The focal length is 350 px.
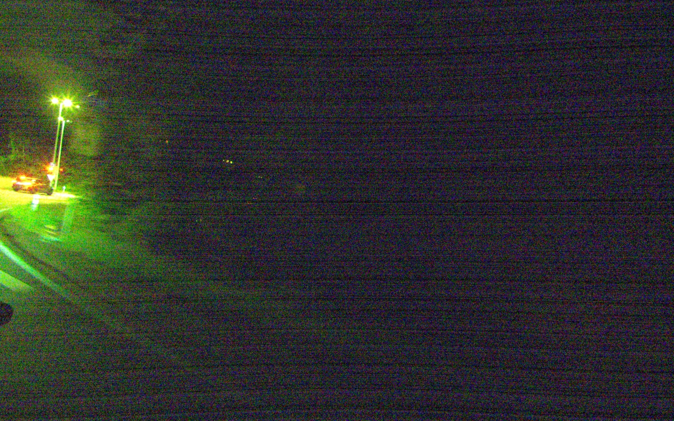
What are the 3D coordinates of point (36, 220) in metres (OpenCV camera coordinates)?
(-11.59, 0.01, 13.28)

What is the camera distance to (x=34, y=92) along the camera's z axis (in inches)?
2983

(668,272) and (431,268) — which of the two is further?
(431,268)

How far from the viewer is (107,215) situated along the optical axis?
11.6m

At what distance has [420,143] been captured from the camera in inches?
252

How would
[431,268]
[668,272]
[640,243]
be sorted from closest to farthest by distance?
[668,272] → [640,243] → [431,268]

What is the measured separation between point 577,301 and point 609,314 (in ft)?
1.55

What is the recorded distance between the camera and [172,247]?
9.34m

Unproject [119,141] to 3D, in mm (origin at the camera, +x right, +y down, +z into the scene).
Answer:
(-8762, -3013, 13878)

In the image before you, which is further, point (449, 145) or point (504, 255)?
point (449, 145)

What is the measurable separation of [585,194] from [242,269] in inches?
267

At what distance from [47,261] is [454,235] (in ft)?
25.5

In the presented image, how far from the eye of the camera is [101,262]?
7.29m

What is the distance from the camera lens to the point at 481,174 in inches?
209

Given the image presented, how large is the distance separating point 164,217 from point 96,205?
4231 millimetres

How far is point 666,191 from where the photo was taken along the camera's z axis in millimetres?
4695

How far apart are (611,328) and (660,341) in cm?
130

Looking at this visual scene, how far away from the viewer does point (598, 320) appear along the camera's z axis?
14.4ft

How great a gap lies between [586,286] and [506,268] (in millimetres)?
1181

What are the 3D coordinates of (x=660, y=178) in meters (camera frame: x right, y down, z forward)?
(4.22, -0.53, 4.54)

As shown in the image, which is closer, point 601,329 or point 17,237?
point 601,329

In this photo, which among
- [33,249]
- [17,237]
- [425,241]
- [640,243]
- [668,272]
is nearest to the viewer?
[668,272]

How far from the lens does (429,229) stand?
6322 mm
